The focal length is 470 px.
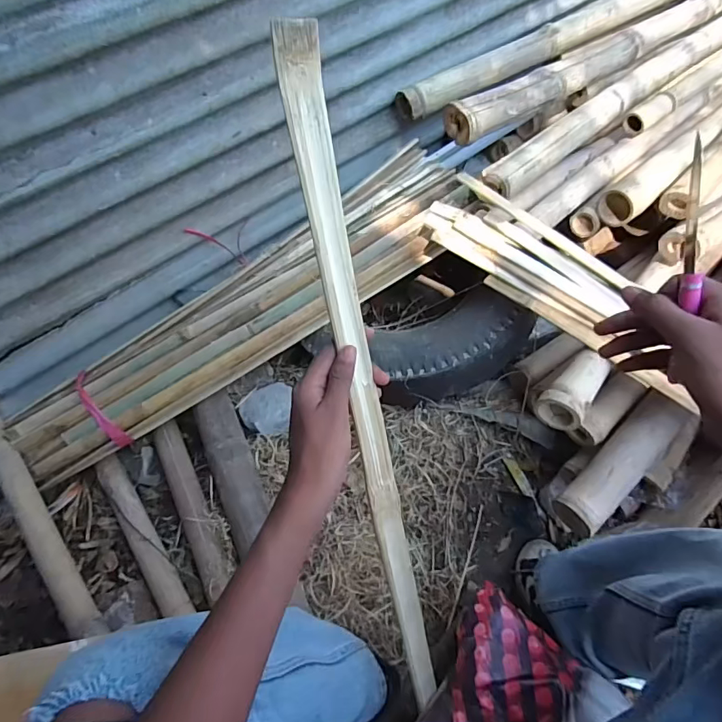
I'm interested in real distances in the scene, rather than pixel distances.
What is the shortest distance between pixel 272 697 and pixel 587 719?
0.35 m

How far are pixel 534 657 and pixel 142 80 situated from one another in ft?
3.29

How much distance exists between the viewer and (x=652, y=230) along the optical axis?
0.99m

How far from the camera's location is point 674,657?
374 millimetres

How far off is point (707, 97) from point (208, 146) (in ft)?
3.54

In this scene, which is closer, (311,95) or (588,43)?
(311,95)

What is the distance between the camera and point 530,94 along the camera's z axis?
3.045 ft

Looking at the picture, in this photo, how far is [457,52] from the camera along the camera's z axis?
1.11 m

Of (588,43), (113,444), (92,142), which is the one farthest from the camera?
(588,43)

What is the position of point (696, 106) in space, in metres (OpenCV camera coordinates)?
(0.739, -0.561, 1.045)

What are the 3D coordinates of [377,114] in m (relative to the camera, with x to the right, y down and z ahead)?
(0.038, -0.562, 1.075)

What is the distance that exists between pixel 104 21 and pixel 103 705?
2.823 ft

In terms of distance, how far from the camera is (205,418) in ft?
3.00

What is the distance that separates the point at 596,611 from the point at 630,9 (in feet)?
4.50

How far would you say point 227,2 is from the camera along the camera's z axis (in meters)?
0.79

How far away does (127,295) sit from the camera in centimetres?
97.3

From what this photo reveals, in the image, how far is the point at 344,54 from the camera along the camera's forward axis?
0.96 meters

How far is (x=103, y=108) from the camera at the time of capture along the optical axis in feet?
2.52

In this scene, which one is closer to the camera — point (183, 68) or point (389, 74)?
point (183, 68)

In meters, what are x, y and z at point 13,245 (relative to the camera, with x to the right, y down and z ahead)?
(-0.595, -0.198, 0.804)

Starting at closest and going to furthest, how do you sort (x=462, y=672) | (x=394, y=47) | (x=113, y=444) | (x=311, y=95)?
(x=311, y=95)
(x=462, y=672)
(x=113, y=444)
(x=394, y=47)

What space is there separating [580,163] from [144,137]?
0.85 meters
